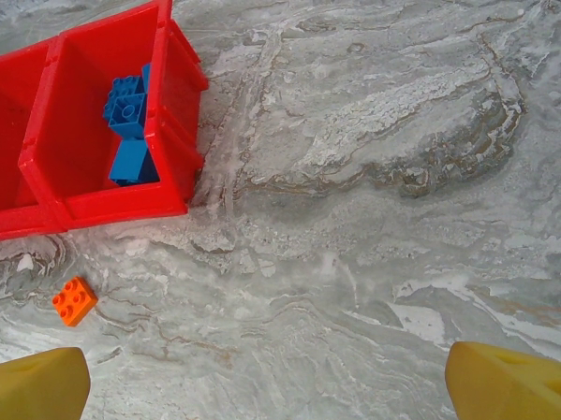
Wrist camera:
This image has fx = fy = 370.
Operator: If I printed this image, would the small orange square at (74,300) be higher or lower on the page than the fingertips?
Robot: Higher
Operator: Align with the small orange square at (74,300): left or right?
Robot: Left
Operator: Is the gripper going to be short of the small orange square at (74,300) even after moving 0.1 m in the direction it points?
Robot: Yes
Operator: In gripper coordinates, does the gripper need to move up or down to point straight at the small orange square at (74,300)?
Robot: Down
